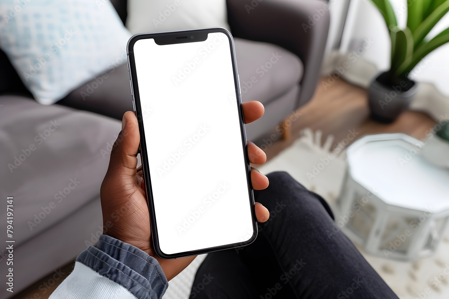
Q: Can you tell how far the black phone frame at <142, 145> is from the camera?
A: 0.313 meters
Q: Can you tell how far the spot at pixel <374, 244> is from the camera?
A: 0.479 meters
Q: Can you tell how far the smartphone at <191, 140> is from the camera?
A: 0.320 meters
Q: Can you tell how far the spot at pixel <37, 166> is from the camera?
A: 0.383 meters
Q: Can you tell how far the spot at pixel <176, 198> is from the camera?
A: 0.317 meters
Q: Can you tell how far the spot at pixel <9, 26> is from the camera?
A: 0.441 meters
